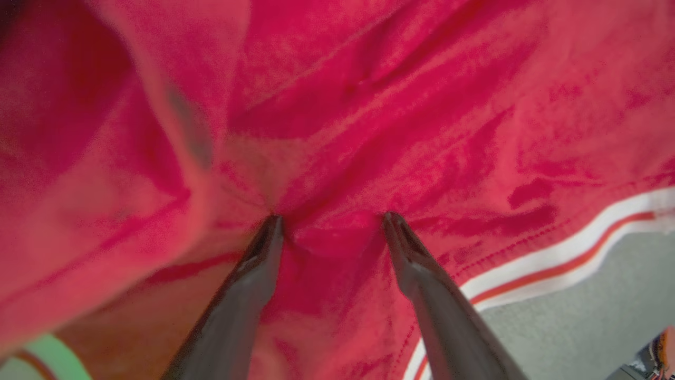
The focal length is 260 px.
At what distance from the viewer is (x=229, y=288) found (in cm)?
6.7

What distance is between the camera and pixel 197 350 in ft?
0.175

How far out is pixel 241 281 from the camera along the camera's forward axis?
0.226 ft
